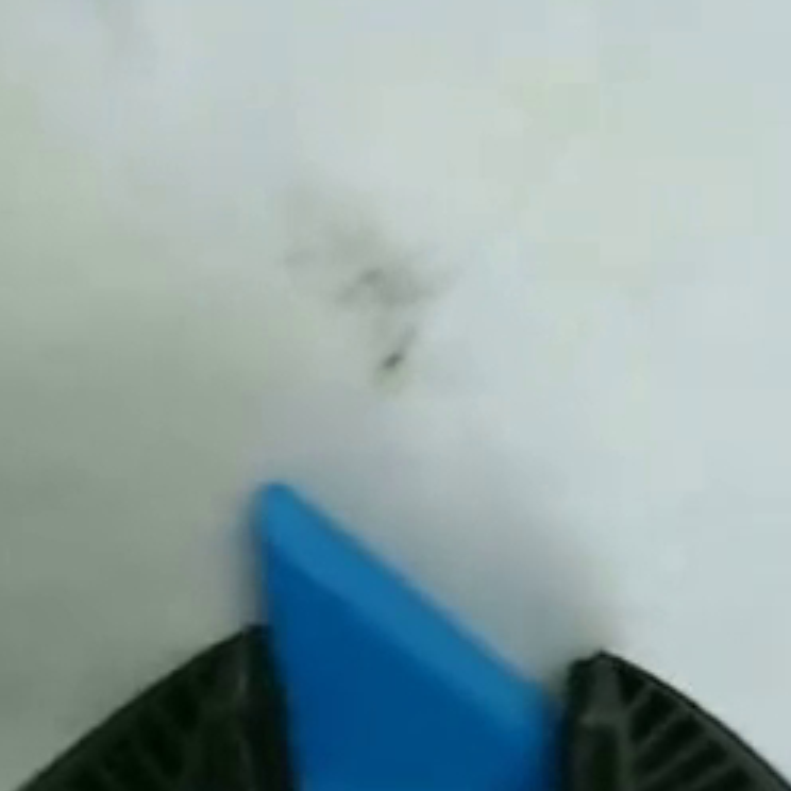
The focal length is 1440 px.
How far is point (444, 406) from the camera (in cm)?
13.2
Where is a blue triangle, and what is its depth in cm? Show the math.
Pixel: (419, 738)
Endpoints: (291, 743), (551, 714)
Size in pixels = sqrt((551 - 291)**2 + (743 - 714)**2) = 262 px
Real size ~ 2.4 cm
Depth = focal length * real size / size in pixels = 1440 * 2.4 / 262 = 13.2 cm
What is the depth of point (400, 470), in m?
0.14
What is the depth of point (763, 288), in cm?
13.1
